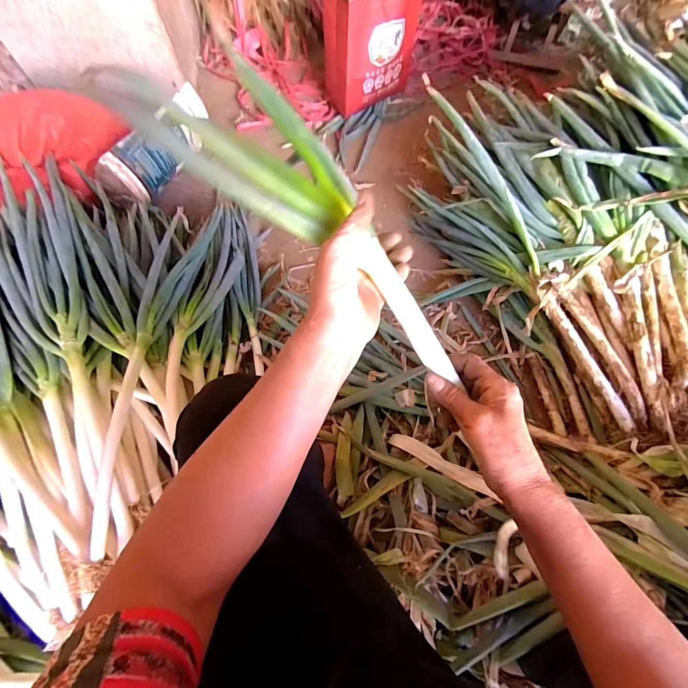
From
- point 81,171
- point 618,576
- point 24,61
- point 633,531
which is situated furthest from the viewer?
point 24,61

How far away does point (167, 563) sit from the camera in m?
0.216

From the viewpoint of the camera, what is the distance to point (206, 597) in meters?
0.237

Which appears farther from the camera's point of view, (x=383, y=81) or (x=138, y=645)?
(x=383, y=81)

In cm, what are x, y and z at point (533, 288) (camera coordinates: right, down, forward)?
(38.8, -11.3, 69.7)

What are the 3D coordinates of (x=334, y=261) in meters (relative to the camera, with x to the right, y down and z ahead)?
(-0.007, -0.065, 0.270)

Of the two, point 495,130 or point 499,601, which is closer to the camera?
point 499,601

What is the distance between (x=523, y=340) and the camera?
782 mm

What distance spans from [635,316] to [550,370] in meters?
0.185

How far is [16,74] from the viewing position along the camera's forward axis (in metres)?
1.122

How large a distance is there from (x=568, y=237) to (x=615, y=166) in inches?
5.68

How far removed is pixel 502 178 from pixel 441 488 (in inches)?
25.09

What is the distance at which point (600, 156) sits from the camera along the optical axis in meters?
0.658

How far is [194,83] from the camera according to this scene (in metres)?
1.217

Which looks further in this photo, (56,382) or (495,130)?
(495,130)

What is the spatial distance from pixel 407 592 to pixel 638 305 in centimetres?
65.9

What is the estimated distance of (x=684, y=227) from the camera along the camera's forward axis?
640 mm

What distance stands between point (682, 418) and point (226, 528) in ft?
2.498

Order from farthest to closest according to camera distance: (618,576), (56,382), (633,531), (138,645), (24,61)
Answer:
(24,61) > (56,382) > (633,531) > (618,576) > (138,645)

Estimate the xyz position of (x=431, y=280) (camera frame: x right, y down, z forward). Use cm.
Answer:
(23.3, -17.0, 91.2)

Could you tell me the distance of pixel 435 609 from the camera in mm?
554

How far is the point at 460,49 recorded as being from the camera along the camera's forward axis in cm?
130.7

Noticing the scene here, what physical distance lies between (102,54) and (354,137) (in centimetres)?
82.4
